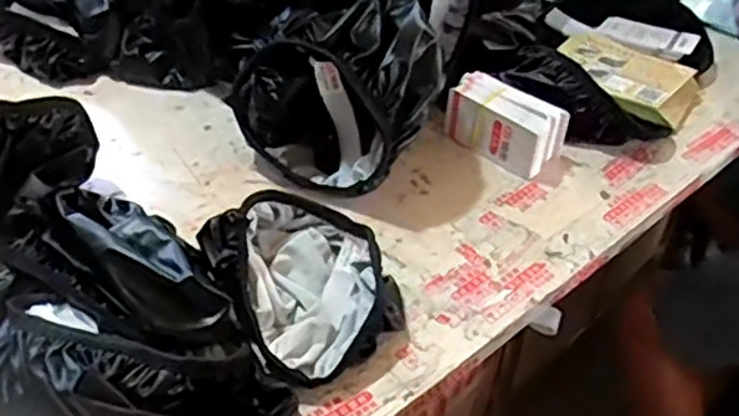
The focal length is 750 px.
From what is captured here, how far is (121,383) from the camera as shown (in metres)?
0.453

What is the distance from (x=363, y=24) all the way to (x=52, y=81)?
0.381 metres

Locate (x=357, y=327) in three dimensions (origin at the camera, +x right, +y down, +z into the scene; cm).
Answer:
(-0.9, 8.6, 54.3)

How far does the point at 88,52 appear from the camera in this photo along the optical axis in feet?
2.697

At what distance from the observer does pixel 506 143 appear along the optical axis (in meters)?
0.722

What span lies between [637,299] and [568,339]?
390 millimetres

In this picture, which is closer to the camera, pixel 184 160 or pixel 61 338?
pixel 61 338

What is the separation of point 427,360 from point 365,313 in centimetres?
5.7

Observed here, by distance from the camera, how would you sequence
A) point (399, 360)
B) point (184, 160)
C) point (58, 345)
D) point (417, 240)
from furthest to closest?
1. point (184, 160)
2. point (417, 240)
3. point (399, 360)
4. point (58, 345)

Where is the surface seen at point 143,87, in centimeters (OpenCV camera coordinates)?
(-24.6, -13.1, 82.2)

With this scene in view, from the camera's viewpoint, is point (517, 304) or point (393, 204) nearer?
point (517, 304)

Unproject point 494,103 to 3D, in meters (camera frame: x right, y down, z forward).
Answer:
(0.120, -0.100, 0.723)

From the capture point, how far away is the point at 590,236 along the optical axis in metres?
0.669

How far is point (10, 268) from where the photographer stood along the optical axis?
1.779 ft

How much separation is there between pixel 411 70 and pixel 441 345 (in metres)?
0.220

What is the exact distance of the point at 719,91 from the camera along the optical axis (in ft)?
2.786

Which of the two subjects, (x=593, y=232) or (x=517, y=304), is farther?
(x=593, y=232)

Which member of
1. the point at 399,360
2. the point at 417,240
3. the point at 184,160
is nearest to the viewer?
the point at 399,360

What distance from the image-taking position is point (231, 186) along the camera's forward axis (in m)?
0.696

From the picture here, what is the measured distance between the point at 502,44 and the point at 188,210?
1.229 ft

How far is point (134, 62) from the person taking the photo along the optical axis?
823 millimetres

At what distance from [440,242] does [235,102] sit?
227 millimetres

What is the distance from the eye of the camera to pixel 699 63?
85.0 cm
